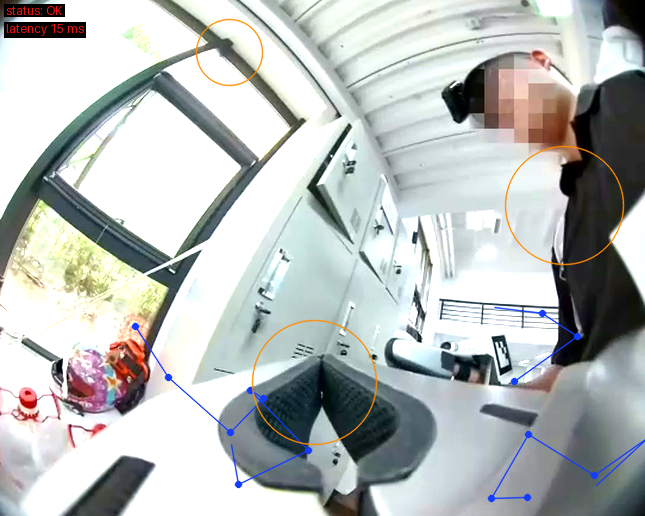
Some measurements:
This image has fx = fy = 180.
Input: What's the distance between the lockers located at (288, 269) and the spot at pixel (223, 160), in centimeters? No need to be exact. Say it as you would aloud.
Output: one hundred six centimetres
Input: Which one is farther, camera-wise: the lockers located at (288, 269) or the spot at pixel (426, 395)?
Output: the lockers located at (288, 269)
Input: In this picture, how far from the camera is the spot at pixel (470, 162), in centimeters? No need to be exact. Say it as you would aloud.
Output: one hundred thirty-eight centimetres
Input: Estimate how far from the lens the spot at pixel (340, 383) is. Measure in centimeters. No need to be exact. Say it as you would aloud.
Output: eight centimetres
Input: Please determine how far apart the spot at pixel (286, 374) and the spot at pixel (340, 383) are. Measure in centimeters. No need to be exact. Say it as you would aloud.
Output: three centimetres
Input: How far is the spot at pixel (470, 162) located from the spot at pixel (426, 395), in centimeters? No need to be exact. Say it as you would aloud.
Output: two hundred eighteen centimetres
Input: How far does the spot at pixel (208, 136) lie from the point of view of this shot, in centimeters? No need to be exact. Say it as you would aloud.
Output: ninety centimetres
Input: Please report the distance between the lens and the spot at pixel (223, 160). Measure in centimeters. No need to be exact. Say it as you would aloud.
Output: one hundred centimetres
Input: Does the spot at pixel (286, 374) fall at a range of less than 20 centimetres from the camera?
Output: yes
